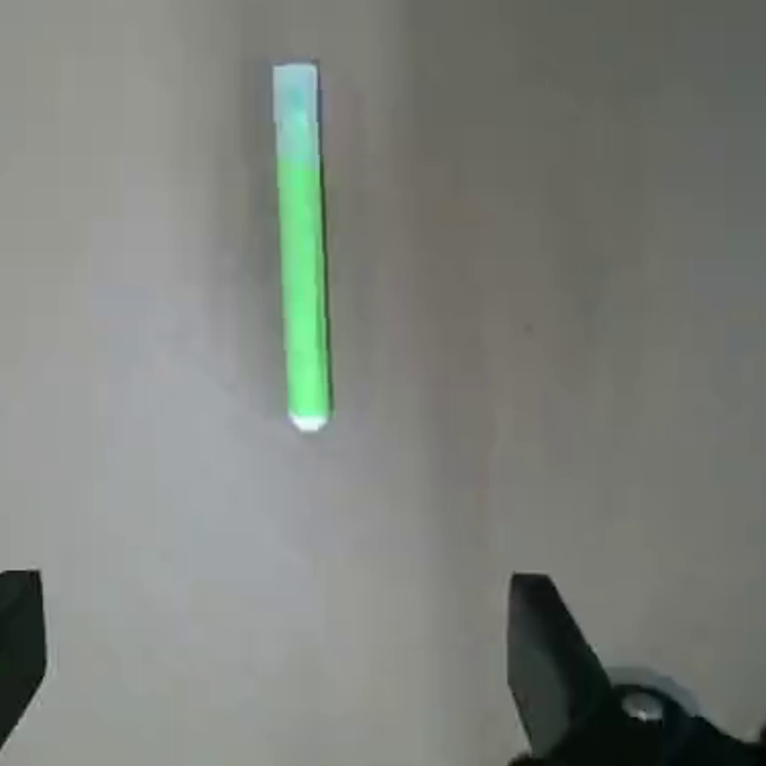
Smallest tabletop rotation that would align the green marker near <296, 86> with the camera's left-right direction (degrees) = 89
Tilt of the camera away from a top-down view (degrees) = 16
